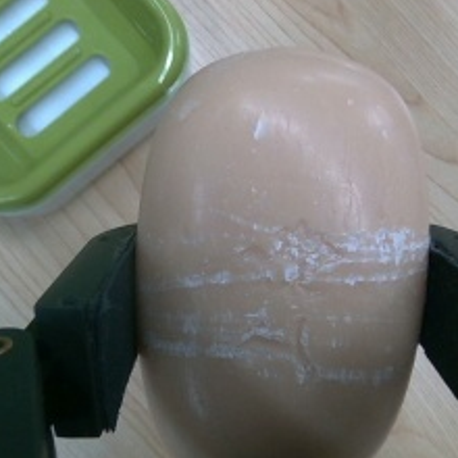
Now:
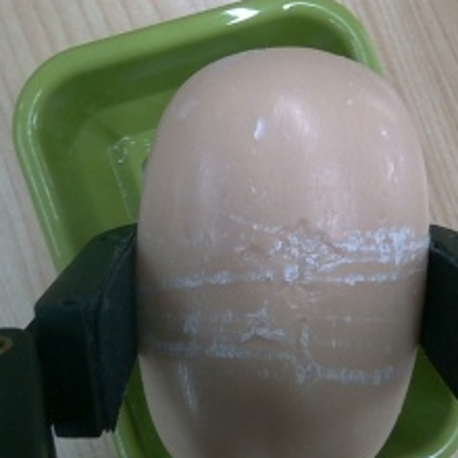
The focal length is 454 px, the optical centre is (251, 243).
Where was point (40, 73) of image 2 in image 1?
out of view
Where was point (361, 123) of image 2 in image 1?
moved
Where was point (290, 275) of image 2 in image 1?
moved
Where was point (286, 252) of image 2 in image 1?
moved
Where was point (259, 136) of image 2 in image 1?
moved
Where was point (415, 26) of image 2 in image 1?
out of view
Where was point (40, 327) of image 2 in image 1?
on the gripper
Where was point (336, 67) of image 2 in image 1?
moved
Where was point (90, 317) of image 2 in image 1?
on the gripper
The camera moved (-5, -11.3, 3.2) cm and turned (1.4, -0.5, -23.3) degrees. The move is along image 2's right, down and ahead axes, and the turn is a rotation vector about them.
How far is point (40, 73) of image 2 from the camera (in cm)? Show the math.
Match in image 1: out of view, so can't triangulate
Depth by eye ≈ 10.6 cm
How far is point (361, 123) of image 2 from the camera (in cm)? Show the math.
Match in image 1: it moved, so can't triangulate
Depth by eye ≈ 8.0 cm
